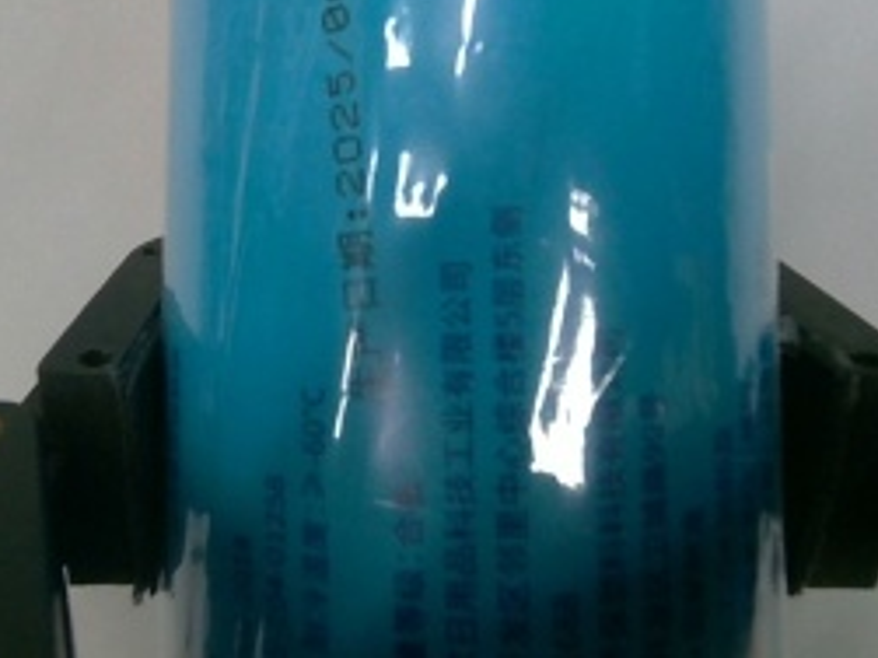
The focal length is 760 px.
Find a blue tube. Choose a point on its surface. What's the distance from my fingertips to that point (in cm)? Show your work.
Where the fingertips would meet: at (429, 281), depth ≈ 11.2 cm
Blue tube: at (470, 260), depth ≈ 5.6 cm
Ahead = object depth − fingertip depth = 5.6 − 11.2 = -5.6 cm
Right of the fingertips ≈ -0.2 cm
Down from the fingertips ≈ -0.5 cm
Straight-line distance = √(ahead² + right² + down²) = √((-5.6)² + (-0.2)² + (-0.5)²) = 5.6 cm
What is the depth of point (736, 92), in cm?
6.2
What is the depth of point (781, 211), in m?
0.11
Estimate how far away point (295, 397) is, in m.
0.06
